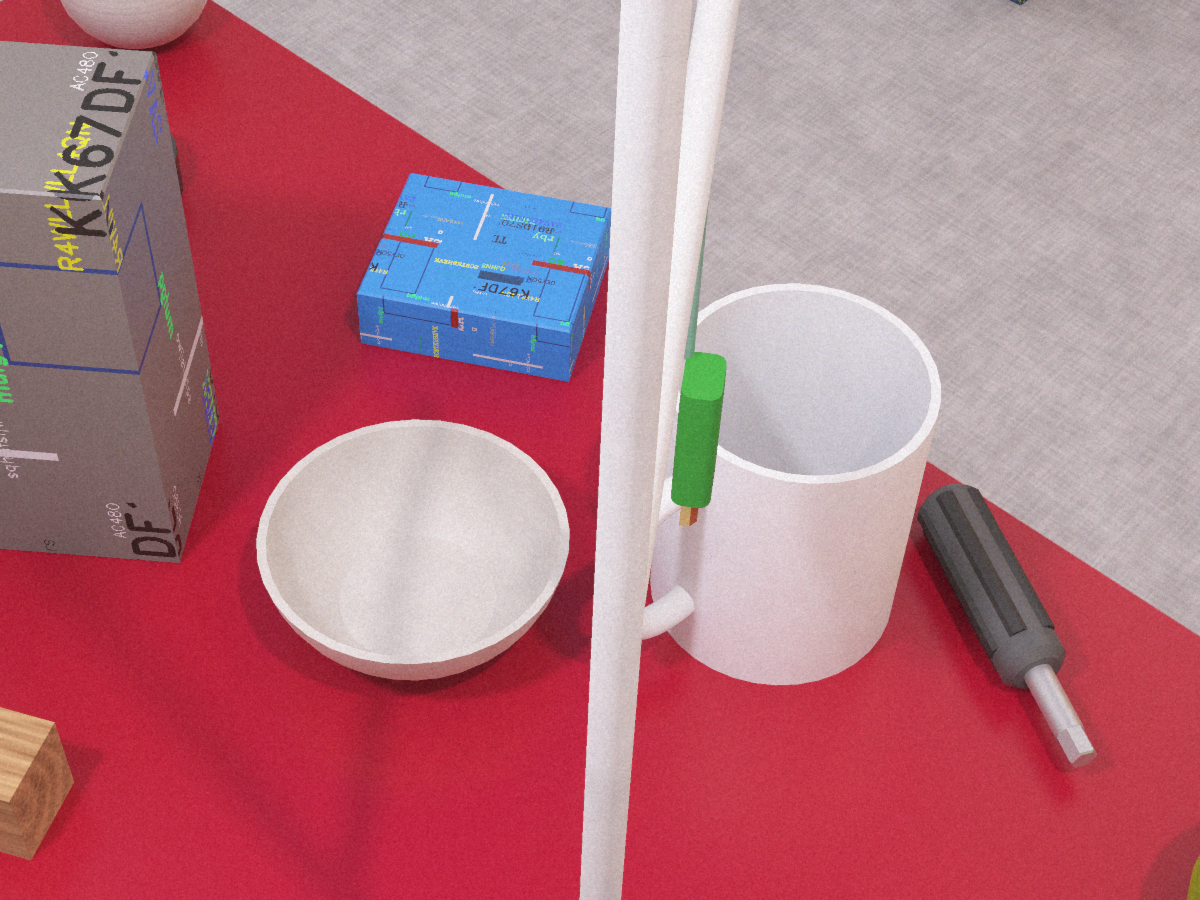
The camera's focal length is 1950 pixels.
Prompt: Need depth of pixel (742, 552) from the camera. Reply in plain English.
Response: Depth: 59.2 cm.

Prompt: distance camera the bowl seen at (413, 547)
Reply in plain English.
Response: Maybe 66.7 cm.

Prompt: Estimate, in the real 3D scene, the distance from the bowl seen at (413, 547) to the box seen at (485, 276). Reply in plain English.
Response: I get 11.4 cm.

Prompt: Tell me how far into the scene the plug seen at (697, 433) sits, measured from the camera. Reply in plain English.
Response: It's about 48.0 cm away.

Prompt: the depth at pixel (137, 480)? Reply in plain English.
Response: Approximately 63.2 cm.

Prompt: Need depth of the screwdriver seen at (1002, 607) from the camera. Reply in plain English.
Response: The screwdriver seen at (1002, 607) sits about 63.3 cm away.

